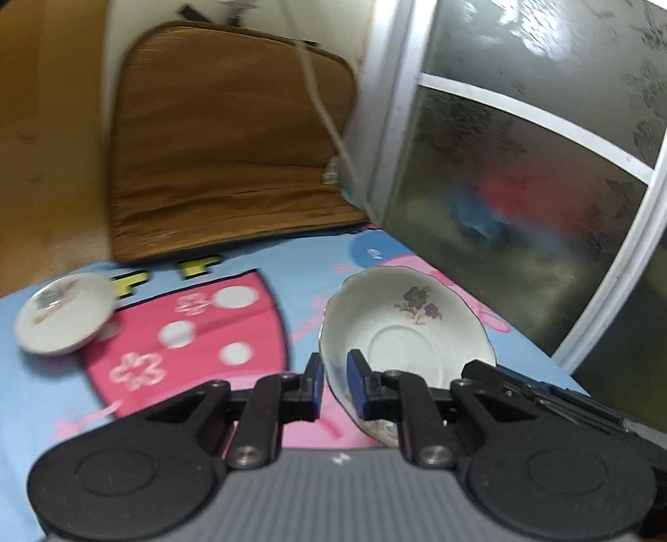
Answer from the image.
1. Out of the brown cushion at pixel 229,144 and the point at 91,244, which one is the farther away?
brown cushion at pixel 229,144
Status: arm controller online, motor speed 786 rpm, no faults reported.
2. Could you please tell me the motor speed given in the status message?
786 rpm
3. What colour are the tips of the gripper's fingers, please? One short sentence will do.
The tips of the gripper's fingers are blue.
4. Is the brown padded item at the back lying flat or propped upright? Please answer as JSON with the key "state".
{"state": "propped upright"}
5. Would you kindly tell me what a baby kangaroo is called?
A joey
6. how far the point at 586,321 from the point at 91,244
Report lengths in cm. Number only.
64.2
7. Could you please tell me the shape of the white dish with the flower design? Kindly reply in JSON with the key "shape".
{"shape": "round"}
